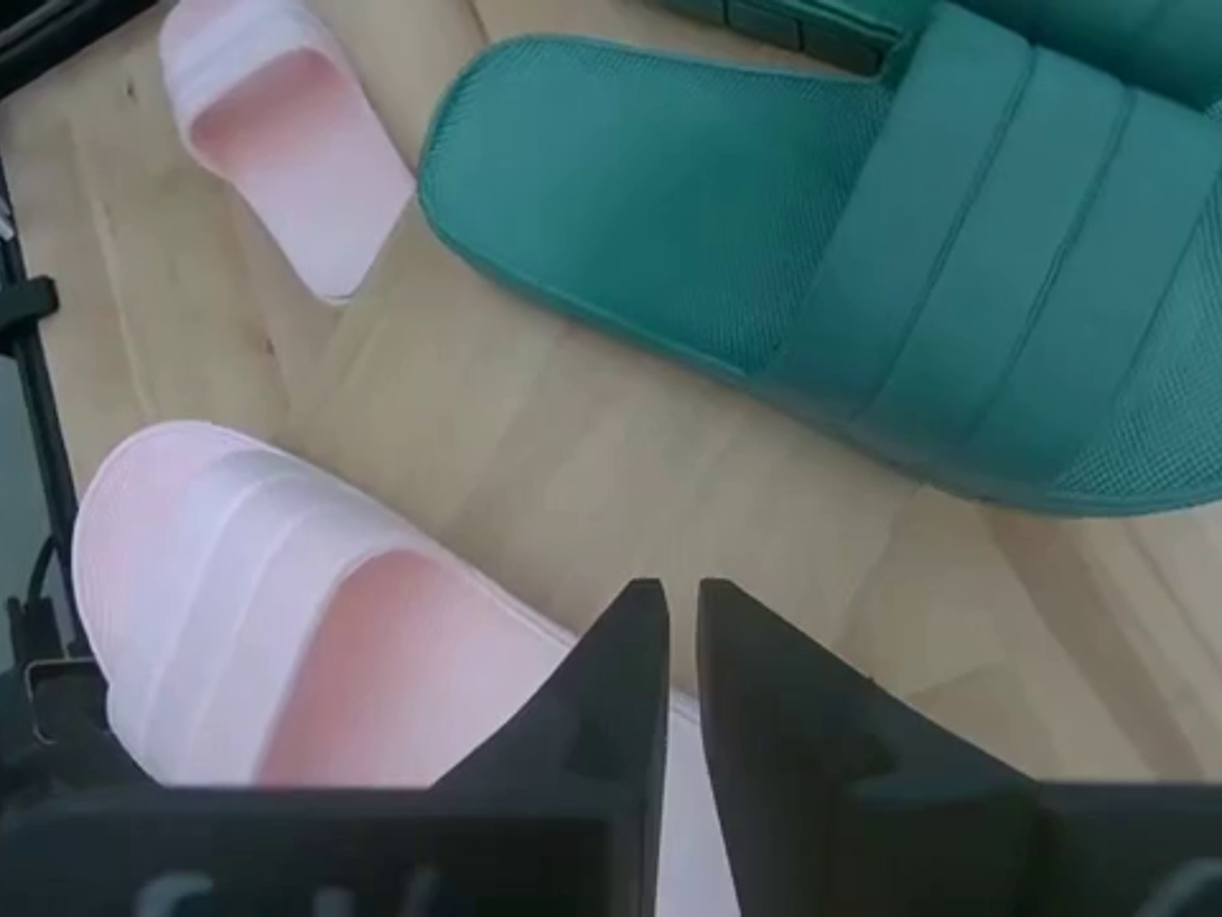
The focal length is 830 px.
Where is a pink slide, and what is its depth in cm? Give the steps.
Pixel: (281, 128)
Endpoints: (228, 180), (353, 72)
Span in pixels = √((353 - 228)² + (180 - 72)²) = 165 px
Actual span ≈ 9.5 cm
Depth = focal length × actual span / span in pixels = 830 × 9.5 / 165 = 47.8 cm
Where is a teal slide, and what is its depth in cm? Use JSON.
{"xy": [961, 250], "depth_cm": 18.3}
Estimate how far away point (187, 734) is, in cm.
21.9
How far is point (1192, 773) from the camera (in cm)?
32.5
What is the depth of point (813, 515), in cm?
24.0
